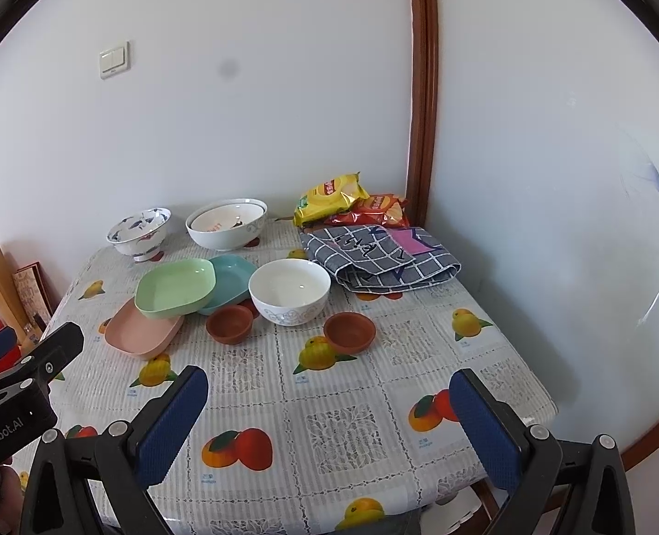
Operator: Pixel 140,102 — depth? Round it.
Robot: 20 in
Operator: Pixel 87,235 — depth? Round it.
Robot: 25 in
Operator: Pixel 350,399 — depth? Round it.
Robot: 13 in
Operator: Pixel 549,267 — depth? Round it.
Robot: 16 in
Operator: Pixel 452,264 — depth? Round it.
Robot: 19 in
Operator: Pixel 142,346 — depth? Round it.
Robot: 15 in
